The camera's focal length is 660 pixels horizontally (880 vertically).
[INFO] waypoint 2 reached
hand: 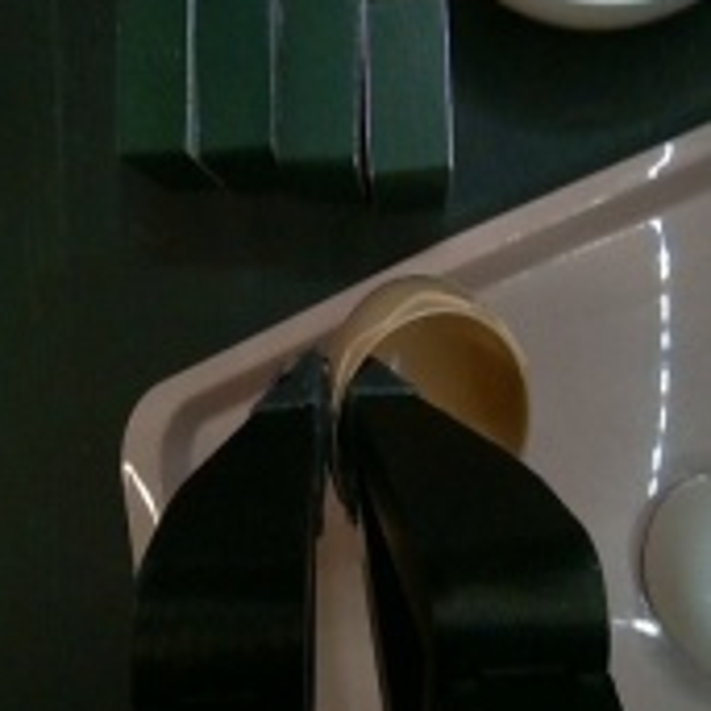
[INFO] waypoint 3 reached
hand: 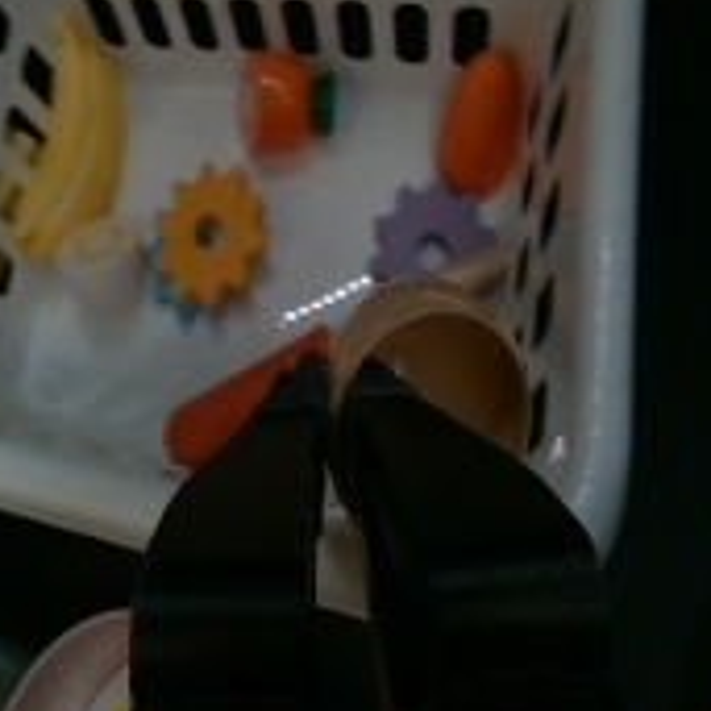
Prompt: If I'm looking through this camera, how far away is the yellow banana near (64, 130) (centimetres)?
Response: around 29.7 cm

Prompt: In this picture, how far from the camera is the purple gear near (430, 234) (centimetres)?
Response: around 28.3 cm

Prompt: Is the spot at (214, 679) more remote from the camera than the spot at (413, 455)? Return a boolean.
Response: false

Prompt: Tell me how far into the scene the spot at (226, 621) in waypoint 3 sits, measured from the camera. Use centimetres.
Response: around 7.2 cm

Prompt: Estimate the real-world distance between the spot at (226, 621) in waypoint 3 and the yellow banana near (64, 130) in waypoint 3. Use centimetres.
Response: around 27.7 cm

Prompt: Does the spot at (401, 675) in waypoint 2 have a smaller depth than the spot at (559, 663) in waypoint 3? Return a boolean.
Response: false

